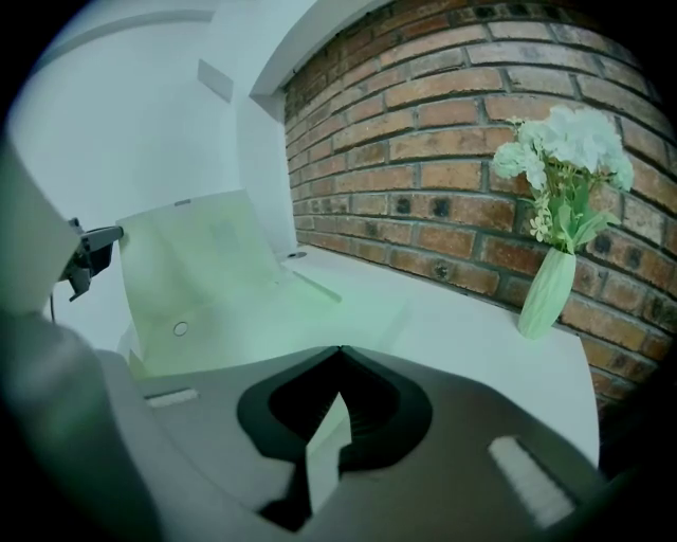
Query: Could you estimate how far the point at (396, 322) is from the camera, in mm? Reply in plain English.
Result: The point at (396, 322) is at a depth of 222 mm.
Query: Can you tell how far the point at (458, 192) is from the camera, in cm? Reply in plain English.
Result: The distance from the camera to the point at (458, 192) is 21.6 cm.
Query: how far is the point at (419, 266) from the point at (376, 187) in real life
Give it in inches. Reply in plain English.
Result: The estimated distance from the point at (419, 266) to the point at (376, 187) is 7.8 in.
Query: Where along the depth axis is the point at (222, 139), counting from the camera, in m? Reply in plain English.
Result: The point at (222, 139) is at a depth of 0.456 m.
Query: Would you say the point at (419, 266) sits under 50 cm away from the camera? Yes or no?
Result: yes
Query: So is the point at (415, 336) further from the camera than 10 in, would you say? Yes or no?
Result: no
